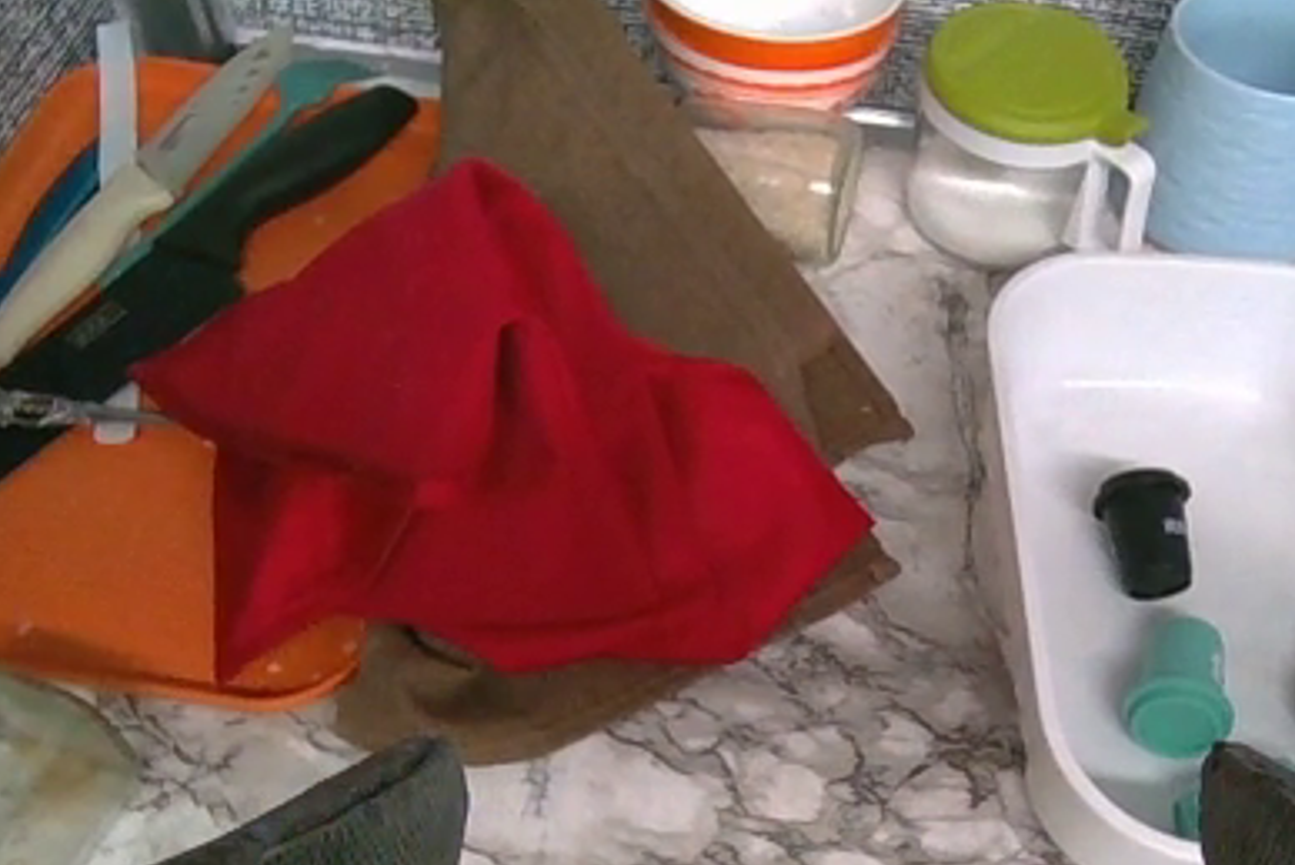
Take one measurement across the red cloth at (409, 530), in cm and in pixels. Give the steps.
Physical span ≈ 18.6 cm
Endpoints: (217, 652), (683, 358)
Span in the image = √((683 − 217)² + (652 − 358)²) = 551 px
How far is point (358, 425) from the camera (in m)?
0.36
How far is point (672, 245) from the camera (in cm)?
50.6
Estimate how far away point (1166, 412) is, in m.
0.54
